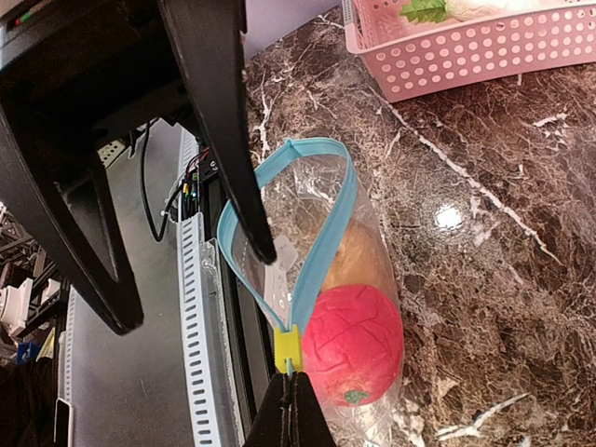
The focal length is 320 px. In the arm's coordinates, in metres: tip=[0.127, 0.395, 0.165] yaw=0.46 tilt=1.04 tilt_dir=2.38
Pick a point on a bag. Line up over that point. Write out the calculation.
Bag: at (355, 330)
Spot straight below the gripper: (350, 383)
Error right in the image: about 0.004 m
Error up in the image: about 0.026 m
Image right, in the arm's axes = (cos(yaw), sin(yaw)) = (cos(0.46), sin(0.46)) = (0.896, 0.444)
Image up, in the arm's axes = (-sin(yaw), cos(yaw)) = (-0.444, 0.896)
Move = error right * image right + error up * image up = 0.004 * (0.896, 0.444) + 0.026 * (-0.444, 0.896) = (-0.008, 0.025) m
Target = tip + move = (0.127, 0.395) + (-0.008, 0.025) = (0.119, 0.420) m
Length of the move = sqrt((-0.008)^2 + 0.025^2) = 0.026 m
Lined up before moving (within 0.02 m)? 0.026 >= 0.02, so no
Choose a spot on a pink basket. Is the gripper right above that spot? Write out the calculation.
Pink basket: at (413, 60)
Spot straight below the gripper: (350, 383)
Error right in the image: about 0.078 m
Error up in the image: about 0.261 m
Image right, in the arm's axes = (cos(yaw), sin(yaw)) = (cos(0.46), sin(0.46)) = (0.896, 0.444)
Image up, in the arm's axes = (-sin(yaw), cos(yaw)) = (-0.444, 0.896)
Move = error right * image right + error up * image up = 0.078 * (0.896, 0.444) + 0.261 * (-0.444, 0.896) = (-0.046, 0.268) m
Target = tip + move = (0.127, 0.395) + (-0.046, 0.268) = (0.081, 0.663) m
Length of the move = sqrt((-0.046)^2 + 0.268^2) = 0.272 m
Lined up (within 0.02 m)? 0.272 >= 0.02, so no
